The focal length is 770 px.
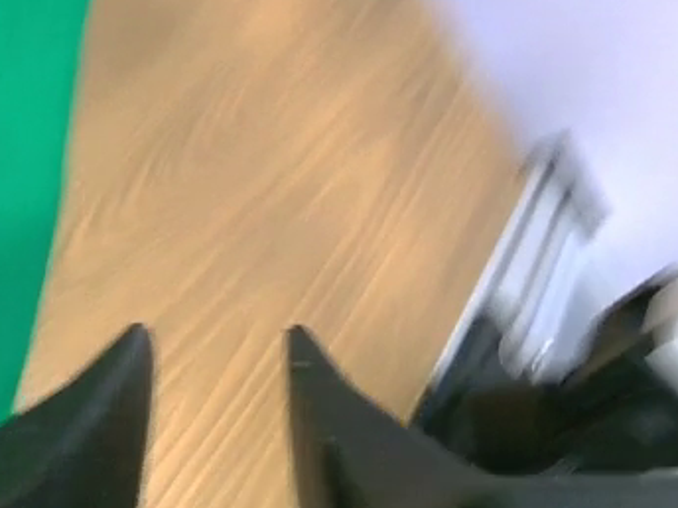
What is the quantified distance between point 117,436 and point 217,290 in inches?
9.91

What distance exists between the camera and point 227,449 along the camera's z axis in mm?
330

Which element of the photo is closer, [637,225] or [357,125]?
[357,125]

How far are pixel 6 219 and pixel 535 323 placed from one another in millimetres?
422

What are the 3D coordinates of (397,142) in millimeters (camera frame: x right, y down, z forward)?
(37, -74, 518)

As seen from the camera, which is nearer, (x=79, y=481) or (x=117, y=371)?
(x=79, y=481)

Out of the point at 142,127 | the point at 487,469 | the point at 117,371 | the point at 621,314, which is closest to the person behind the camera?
the point at 117,371

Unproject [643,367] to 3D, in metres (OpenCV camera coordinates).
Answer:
(0.132, 0.050, 0.354)

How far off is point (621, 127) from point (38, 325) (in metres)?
0.513

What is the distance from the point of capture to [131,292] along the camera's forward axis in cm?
31.4

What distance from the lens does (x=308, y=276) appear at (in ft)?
1.339

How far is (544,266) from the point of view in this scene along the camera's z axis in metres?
0.635

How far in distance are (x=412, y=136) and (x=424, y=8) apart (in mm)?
137

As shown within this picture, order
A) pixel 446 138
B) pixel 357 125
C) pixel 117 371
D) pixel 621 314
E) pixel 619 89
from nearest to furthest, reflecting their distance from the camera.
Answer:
pixel 117 371 → pixel 621 314 → pixel 357 125 → pixel 446 138 → pixel 619 89

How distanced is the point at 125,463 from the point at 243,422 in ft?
0.774

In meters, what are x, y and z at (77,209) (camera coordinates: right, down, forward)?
(-0.107, -0.018, 0.305)

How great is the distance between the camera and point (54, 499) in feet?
0.238

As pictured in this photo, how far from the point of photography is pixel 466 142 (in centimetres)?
59.6

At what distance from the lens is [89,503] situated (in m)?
0.086

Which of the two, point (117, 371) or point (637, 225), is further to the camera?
point (637, 225)

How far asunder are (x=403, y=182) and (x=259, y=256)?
0.522 ft

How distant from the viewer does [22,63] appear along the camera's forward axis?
11.66 inches

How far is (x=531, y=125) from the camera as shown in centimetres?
66.8
